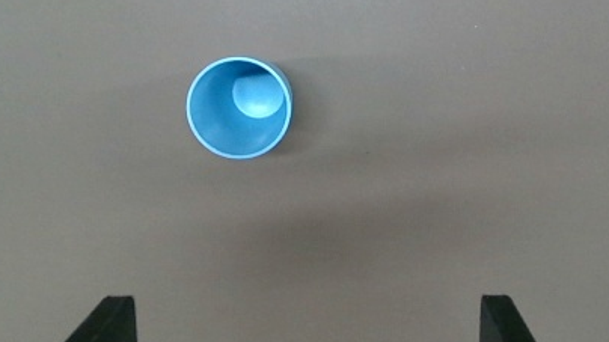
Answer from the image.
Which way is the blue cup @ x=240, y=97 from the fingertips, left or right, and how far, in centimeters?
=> 9.0 left
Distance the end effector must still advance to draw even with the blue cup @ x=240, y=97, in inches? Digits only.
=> 15.3
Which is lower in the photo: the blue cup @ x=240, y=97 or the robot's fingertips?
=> the robot's fingertips
